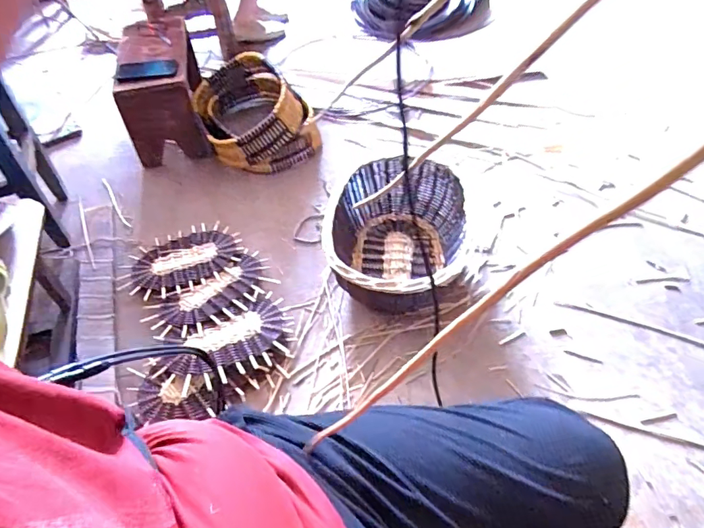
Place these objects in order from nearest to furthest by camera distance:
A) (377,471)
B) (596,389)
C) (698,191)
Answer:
(377,471), (596,389), (698,191)

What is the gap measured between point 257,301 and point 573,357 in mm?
683

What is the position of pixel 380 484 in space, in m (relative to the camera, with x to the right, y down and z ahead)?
(0.022, 0.176, 0.381)

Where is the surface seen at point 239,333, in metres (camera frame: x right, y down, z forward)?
(-0.240, 0.147, 0.989)

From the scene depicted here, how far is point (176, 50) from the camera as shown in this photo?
136.4 centimetres

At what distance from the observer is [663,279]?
3.748 feet

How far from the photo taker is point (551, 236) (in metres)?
1.227

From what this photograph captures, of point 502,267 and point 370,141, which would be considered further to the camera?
point 370,141

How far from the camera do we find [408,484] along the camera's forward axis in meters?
0.387

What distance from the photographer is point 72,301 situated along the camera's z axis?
1.075 m

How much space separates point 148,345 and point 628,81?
1.681 meters

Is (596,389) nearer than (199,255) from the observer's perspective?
Yes

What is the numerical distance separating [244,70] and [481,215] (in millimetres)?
874

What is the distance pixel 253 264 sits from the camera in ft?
3.724

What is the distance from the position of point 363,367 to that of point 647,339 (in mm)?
598

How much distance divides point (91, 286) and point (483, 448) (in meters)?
1.023

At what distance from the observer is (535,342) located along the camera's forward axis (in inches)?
40.94

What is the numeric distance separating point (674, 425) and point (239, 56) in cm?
145.6

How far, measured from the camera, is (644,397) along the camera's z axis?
961 millimetres

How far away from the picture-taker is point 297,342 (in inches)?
40.00

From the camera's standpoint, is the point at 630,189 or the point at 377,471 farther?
the point at 630,189

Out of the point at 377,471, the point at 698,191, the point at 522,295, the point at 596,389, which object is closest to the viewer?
the point at 377,471

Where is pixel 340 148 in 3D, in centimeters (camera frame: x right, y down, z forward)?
(-4.1, -36.3, 148.7)
